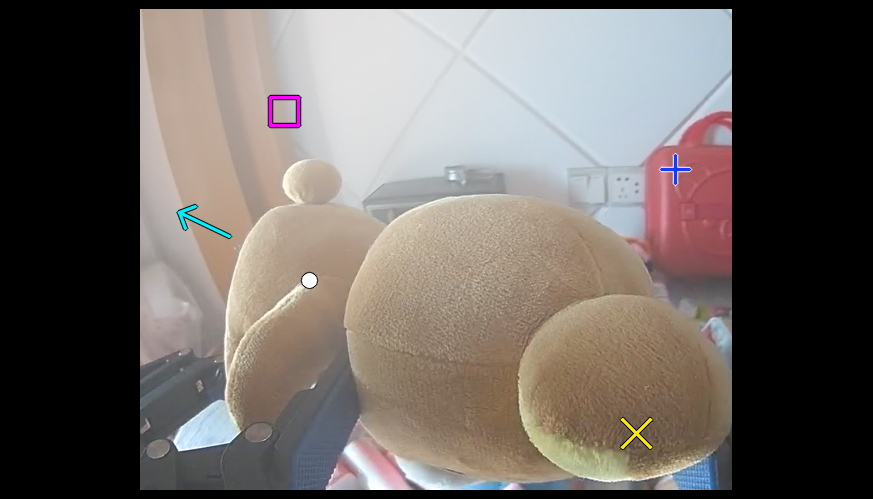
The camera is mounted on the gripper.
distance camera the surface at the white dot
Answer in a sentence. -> The camera is separated from the surface at the white dot by 5.3 in.
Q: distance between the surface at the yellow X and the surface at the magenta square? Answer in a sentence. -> The estimated distance from the surface at the magenta square to the surface at the yellow X is 35.9 in.
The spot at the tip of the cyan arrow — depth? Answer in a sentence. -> The spot at the tip of the cyan arrow is at a depth of 45.7 in.
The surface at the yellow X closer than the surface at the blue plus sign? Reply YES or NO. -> YES
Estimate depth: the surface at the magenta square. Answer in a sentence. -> The surface at the magenta square is at a depth of 31.9 in.
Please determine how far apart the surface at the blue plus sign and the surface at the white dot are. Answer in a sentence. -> The vector from the surface at the blue plus sign to the surface at the white dot has a length of 22.8 in.
